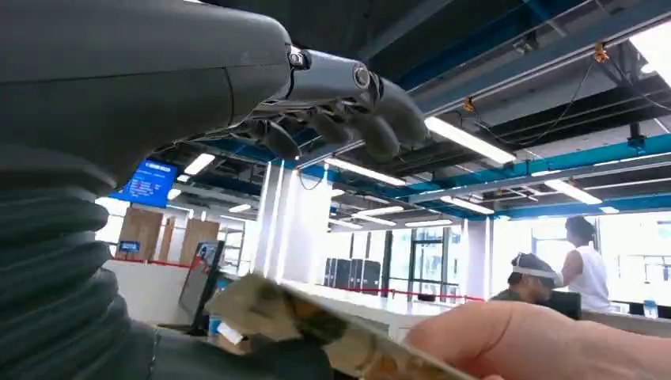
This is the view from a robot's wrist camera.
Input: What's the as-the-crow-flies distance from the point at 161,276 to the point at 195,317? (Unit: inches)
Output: 14 in or so.
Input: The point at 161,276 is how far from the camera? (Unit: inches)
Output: It's 55 in away.
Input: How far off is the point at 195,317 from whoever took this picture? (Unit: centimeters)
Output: Depth: 117 cm.
